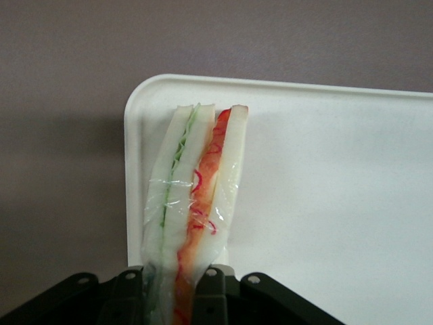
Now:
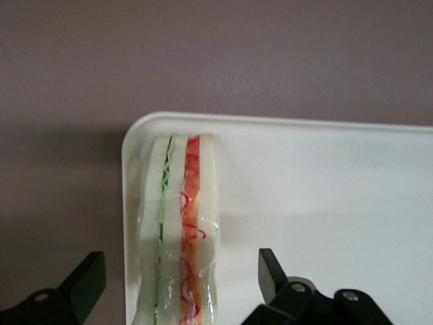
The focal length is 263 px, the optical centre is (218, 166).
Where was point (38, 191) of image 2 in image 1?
[37, 159]
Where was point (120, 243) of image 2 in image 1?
[123, 217]
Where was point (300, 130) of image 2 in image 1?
[319, 98]
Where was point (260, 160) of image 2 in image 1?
[274, 131]
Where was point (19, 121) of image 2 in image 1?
[16, 83]
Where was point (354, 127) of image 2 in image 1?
[380, 96]
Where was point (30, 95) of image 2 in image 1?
[27, 54]
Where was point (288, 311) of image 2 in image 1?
on the gripper
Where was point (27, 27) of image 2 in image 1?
out of view
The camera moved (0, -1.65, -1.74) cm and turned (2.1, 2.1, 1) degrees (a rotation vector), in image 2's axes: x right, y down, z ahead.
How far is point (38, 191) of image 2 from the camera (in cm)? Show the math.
Same point in image 1: (37, 159)
Lens distortion: small
Corrected for the turn = (37, 159) rotated by (-2.1, -2.1, -1) degrees = (22, 172)
Parallax in y = 172 - 191 = -19 px
Pixels from centre = 172 - 166 = 6 px
Depth = (focal length * move down - pixels from centre * move ahead) / parallax = (263 * (-1.65) - 6 * (-1.74)) / (-19) = (-433.95 - (-10.44)) / (-19) = -423.51 / (-19) = 22.3 cm
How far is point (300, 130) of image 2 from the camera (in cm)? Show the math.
Same point in image 1: (319, 98)
Lens distortion: small
Corrected for the turn = (319, 98) rotated by (-2.1, -2.1, -1) degrees = (306, 107)
Parallax in y = 107 - 130 = -23 px
Pixels from centre = 107 - 166 = -59 px
Depth = (focal length * move down - pixels from centre * move ahead) / parallax = (263 * (-1.65) - (-59) * (-1.74)) / (-23) = (-433.95 - 102.66) / (-23) = -536.61 / (-23) = 23.3 cm
